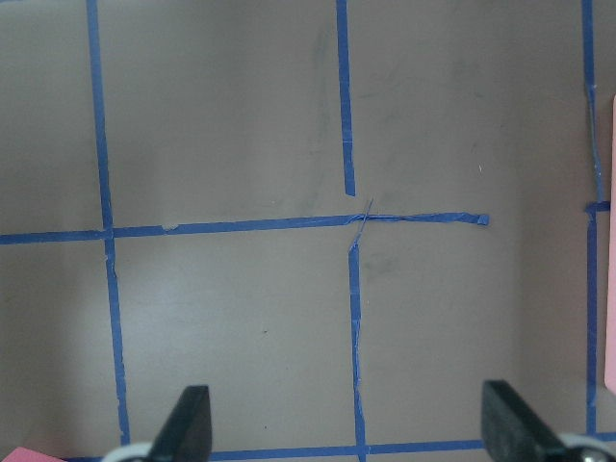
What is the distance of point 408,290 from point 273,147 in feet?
0.636

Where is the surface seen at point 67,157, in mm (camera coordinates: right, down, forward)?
(-239, -75, 440)

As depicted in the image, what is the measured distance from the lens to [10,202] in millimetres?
444

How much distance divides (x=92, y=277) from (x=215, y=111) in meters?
0.207

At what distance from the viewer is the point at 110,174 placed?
441 millimetres

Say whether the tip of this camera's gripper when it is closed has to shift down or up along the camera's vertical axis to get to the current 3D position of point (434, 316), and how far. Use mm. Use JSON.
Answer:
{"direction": "down", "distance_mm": 26}

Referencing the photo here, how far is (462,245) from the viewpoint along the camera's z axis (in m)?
0.441

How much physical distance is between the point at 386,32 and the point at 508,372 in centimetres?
35.7

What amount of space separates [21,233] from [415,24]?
43.8 cm

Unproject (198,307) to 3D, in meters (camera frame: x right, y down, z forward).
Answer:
(-0.111, 0.075, 0.450)

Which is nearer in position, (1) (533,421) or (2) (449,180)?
(1) (533,421)

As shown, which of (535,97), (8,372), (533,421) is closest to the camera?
(533,421)

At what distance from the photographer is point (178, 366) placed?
0.454m

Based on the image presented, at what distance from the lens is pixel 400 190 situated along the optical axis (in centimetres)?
43.8

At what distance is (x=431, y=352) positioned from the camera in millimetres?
450

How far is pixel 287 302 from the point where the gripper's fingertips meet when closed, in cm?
29.0

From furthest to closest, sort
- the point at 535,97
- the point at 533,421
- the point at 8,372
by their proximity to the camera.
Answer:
the point at 8,372 > the point at 535,97 > the point at 533,421

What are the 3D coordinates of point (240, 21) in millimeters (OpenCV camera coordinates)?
(-66, -203, 428)

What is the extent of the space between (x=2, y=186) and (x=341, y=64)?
1.169ft

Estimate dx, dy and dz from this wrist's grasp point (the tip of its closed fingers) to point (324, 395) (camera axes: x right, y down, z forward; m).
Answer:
(0.004, 0.107, 0.294)

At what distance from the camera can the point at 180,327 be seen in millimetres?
451

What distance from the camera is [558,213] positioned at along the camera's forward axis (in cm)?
43.7

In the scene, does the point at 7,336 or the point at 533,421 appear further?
the point at 7,336

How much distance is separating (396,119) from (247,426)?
0.343 meters

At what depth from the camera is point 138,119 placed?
1.433ft

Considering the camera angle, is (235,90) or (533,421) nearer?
(533,421)

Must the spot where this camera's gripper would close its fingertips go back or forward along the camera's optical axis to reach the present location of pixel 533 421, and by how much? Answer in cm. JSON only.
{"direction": "back", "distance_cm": 4.3}
